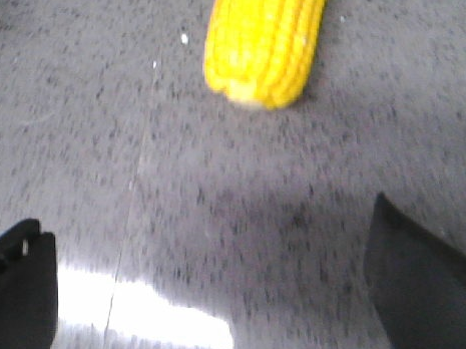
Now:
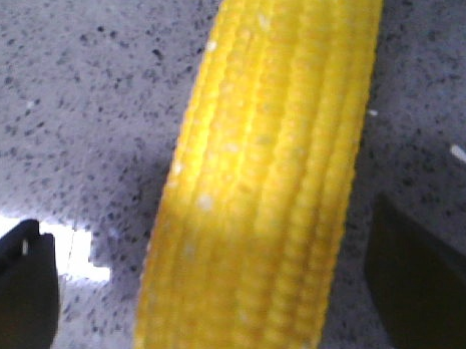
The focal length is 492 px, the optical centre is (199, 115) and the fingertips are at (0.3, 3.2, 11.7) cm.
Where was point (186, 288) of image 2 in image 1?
[237, 8]
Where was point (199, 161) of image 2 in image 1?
out of view
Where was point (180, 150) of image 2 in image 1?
out of view
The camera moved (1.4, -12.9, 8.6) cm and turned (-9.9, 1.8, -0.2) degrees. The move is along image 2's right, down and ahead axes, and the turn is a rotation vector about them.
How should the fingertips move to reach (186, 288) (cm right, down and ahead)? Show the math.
Same point in image 1: (237, 8)
Lens distortion: small
With the camera's turn undone = (237, 8) rotated by (9.9, -1.8, 0.2) degrees = (224, -85)
Shift in y = -85 − 288 = -373 px
Pixels from centre = -85 − 115 = -200 px
Depth = (focal length × move down − pixels from centre × move ahead) ÷ shift = (492 × (-12.9) − (-200) × 8.6) ÷ (-373) = (-6346.8 − (-1720)) ÷ (-373) = -4626.8 ÷ (-373) = 12.4 cm
Right of the camera = (x − centre x) × depth ÷ focal length = (186 − 199) × 12.4 ÷ 492 = -0.3 cm
Down from the camera = (y − centre y) × depth ÷ focal length = (288 − 115) × 12.4 ÷ 492 = 4.4 cm
From the fingertips = (right, down, depth) − fingertips = (-0.3, 4.4, 12.4) − (0.3, 3.2, 11.7) = (-0.6, 1.2, 0.7) cm
If I closed now, would that point be between the fingertips? maybe
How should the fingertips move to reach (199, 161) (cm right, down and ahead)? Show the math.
Same point in image 1: out of view, so can't triangulate
Depth by eye ≈ 13.1 cm
Right of the camera = (x − centre x) × depth ÷ focal length = (199 − 199) × 13.1 ÷ 492 = 0.0 cm
Down from the camera = (y − centre y) × depth ÷ focal length = (161 − 115) × 13.1 ÷ 492 = 1.2 cm
From the fingertips = (right, down, depth) − fingertips = (0.0, 1.2, 13.1) − (0.3, 3.2, 11.7) = (-0.3, -2.0, 1.4) cm
If I closed now, would that point be between the fingertips? no
